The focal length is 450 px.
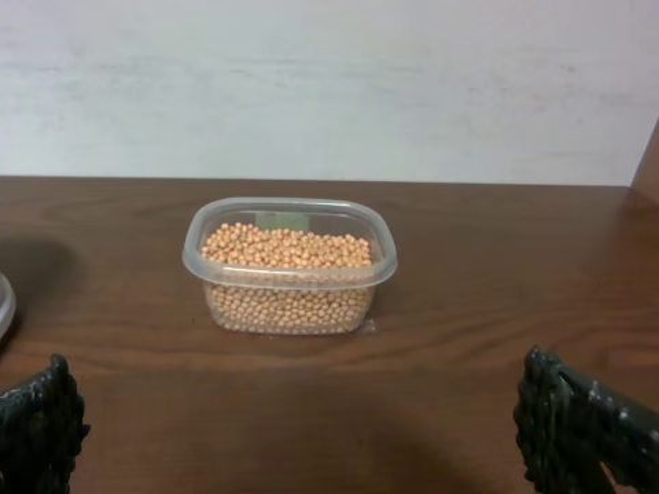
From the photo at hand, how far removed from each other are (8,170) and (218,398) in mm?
478

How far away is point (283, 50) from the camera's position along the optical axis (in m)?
0.53

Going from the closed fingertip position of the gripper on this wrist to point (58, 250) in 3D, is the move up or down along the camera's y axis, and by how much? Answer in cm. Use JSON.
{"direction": "up", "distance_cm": 3.1}

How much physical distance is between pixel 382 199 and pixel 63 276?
380 millimetres

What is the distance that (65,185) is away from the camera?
546mm

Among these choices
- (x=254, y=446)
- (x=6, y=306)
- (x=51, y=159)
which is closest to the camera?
(x=254, y=446)

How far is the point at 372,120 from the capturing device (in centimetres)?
59.4

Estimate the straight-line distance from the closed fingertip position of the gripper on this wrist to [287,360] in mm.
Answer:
240

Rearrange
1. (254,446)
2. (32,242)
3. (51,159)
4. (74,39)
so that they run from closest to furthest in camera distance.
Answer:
(254,446) → (32,242) → (74,39) → (51,159)

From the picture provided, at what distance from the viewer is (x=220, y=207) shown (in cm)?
37.4

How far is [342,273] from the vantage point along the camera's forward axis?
30.4cm

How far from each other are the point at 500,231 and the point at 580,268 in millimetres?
92

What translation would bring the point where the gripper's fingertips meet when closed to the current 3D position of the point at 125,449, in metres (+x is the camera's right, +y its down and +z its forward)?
(-0.112, 0.086, 0.159)

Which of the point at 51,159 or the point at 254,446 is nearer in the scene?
the point at 254,446

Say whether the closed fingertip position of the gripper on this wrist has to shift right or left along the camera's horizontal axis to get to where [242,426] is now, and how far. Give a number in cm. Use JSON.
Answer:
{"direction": "left", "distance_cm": 4.7}

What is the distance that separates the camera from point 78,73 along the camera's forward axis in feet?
1.66

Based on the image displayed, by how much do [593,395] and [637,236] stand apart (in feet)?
1.88

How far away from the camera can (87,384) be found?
11.42 inches

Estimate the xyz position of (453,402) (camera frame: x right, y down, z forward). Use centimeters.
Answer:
(8.4, 10.6, 31.0)

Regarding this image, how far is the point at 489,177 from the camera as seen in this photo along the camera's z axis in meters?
0.66

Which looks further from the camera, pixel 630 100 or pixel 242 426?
pixel 630 100

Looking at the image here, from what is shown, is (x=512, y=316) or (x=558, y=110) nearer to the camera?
(x=512, y=316)

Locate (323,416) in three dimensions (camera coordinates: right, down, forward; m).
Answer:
(-0.004, 0.110, 0.289)

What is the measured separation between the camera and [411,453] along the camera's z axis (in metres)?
0.27

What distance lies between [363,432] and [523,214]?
40.3cm

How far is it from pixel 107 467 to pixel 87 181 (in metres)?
0.43

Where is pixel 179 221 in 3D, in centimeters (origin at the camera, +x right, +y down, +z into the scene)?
(-17.1, -2.9, 49.2)
